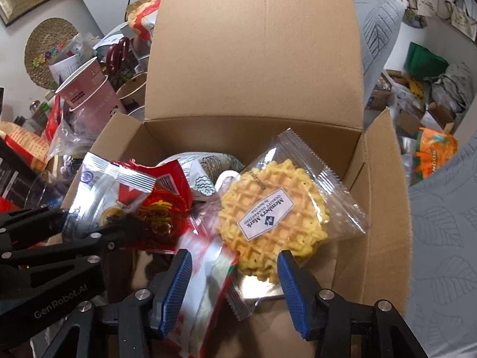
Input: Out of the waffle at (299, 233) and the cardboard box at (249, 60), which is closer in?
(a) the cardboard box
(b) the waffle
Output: b
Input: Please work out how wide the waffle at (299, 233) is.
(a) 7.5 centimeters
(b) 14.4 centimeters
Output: a
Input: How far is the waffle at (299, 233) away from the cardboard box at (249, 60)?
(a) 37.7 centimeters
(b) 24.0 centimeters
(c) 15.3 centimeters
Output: c
